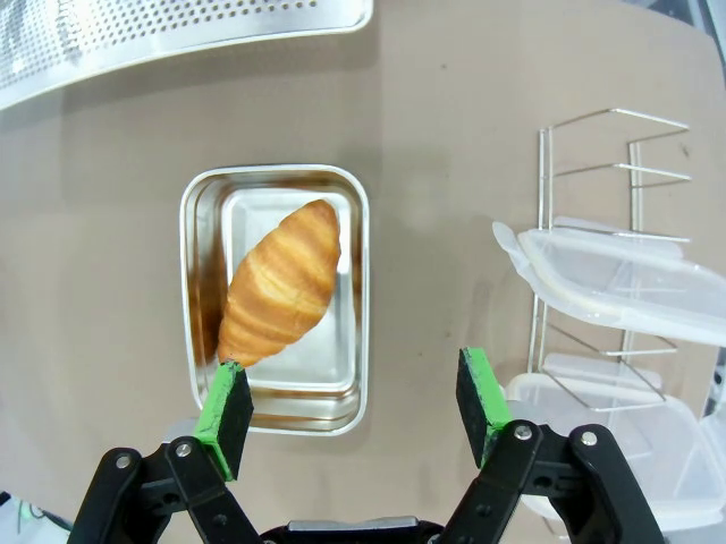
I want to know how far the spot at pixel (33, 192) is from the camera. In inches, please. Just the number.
13.3

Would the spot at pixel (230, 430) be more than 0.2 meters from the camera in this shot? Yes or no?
no

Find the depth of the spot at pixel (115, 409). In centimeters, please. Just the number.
34.9

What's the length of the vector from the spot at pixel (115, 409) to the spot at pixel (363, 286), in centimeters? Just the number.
28.7

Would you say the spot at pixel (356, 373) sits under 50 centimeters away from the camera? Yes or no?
yes

